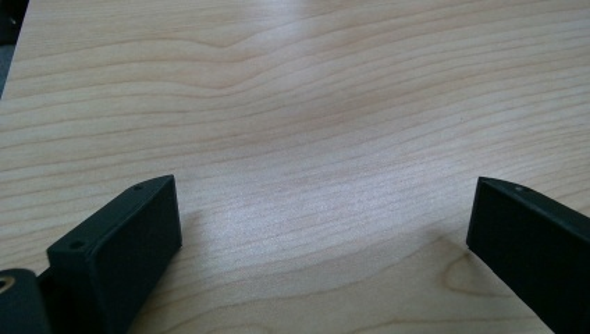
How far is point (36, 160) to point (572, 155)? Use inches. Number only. 8.0
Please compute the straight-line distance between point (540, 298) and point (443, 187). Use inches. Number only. 1.9
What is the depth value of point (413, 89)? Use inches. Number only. 5.1
